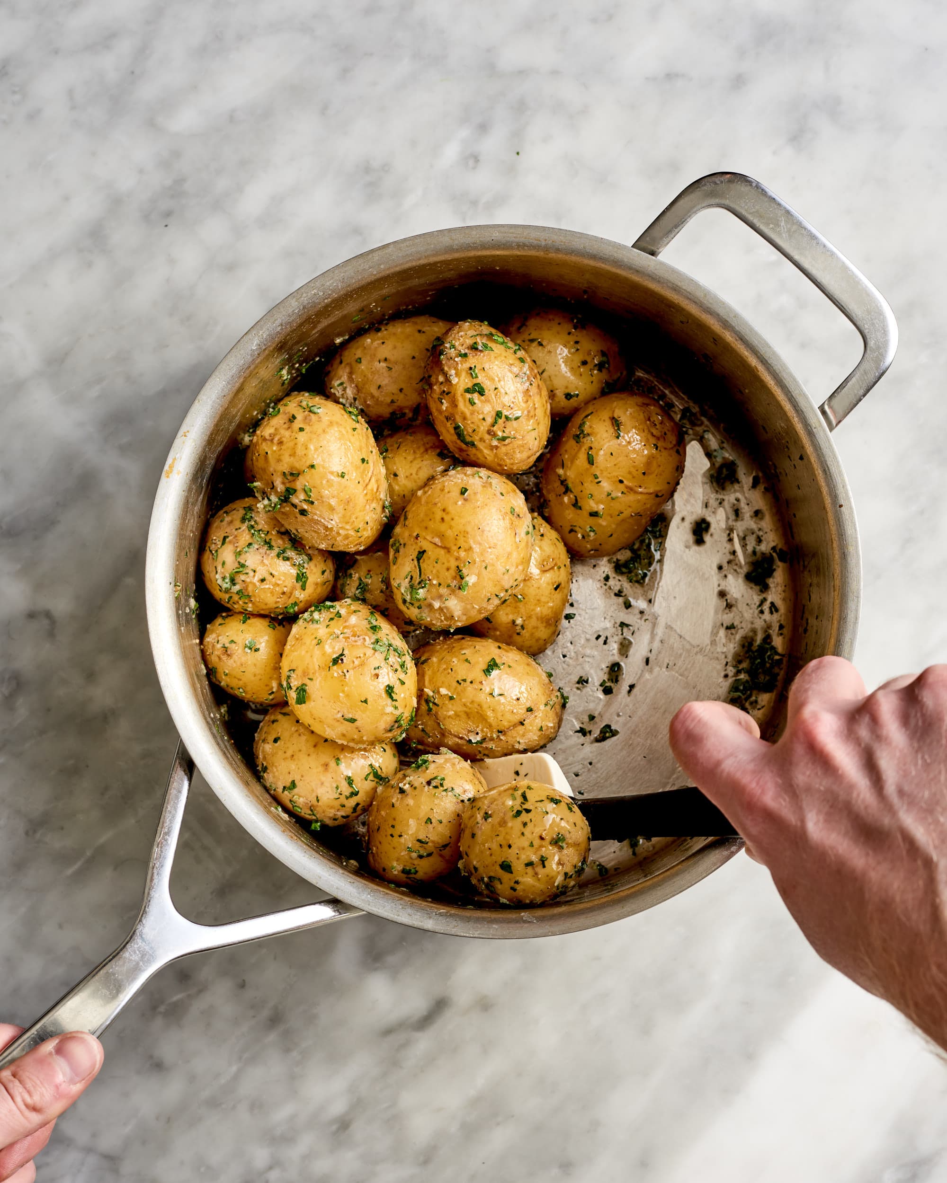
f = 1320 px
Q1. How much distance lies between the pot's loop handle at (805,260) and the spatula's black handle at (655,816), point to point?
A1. 0.196 meters

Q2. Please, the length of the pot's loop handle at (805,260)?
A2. 0.090 meters

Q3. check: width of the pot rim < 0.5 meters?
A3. Yes

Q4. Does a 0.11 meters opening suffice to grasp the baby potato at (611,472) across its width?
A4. Yes

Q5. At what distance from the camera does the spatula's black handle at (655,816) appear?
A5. 0.449 meters

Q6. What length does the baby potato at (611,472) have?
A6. 0.064 meters

